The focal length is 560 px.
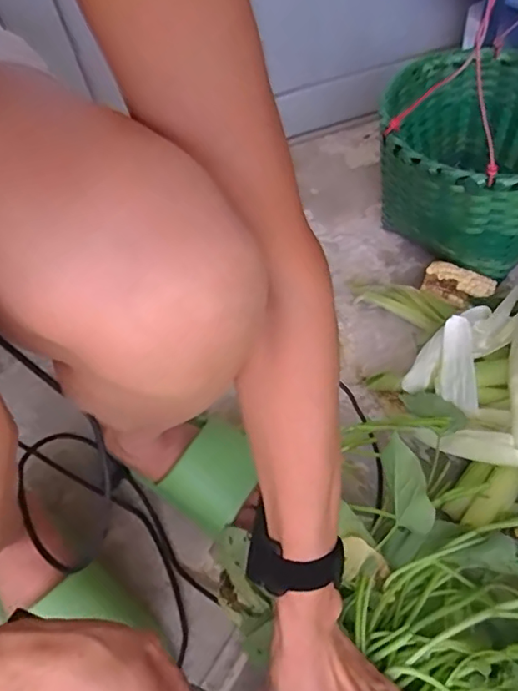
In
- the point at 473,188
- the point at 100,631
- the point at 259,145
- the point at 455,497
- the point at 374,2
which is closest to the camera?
the point at 259,145

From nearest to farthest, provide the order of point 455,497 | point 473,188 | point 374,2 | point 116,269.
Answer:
point 116,269
point 455,497
point 473,188
point 374,2

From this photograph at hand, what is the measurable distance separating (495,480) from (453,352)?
5.75 inches

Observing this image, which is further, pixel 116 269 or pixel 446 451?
pixel 446 451

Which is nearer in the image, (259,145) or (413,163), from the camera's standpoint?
(259,145)

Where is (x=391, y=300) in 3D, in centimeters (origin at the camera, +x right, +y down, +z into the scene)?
(17.2, -5.9, 70.5)

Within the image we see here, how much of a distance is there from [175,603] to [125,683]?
211 millimetres

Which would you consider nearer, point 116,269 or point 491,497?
point 116,269

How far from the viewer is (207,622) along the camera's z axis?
21.71 inches

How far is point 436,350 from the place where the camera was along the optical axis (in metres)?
0.620

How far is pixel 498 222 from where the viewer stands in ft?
2.007

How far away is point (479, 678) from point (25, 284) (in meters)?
0.441

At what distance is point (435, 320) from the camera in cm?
66.0

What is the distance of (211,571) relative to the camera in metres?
0.584

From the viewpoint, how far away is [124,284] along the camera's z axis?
192 millimetres

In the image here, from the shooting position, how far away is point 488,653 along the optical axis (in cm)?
42.8

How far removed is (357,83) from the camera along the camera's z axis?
91.4 centimetres

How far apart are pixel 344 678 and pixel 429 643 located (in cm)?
8.5

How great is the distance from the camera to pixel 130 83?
226 mm

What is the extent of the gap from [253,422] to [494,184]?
0.394m

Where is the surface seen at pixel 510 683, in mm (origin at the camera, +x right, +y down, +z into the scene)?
(192, 256, 417)

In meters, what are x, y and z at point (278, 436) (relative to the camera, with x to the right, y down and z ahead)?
(0.013, 0.055, 0.345)

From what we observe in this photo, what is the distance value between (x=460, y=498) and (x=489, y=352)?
6.62 inches
